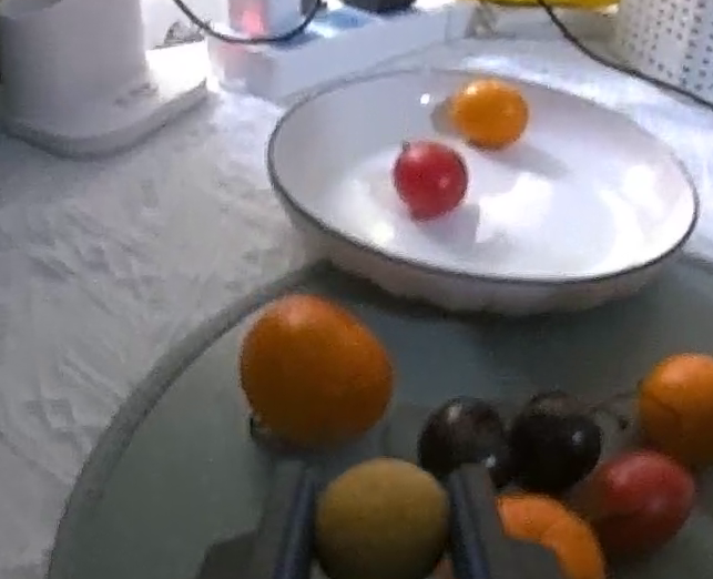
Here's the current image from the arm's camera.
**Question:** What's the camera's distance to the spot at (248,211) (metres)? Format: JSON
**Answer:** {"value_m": 0.288}

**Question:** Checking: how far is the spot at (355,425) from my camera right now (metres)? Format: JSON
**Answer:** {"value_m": 0.179}

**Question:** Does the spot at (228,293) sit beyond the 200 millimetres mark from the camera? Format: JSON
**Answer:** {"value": true}

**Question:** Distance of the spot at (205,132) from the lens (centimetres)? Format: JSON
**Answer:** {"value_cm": 33.7}

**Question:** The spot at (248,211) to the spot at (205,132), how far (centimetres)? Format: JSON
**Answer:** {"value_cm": 7.5}

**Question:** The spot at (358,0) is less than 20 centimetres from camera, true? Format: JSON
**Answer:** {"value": false}

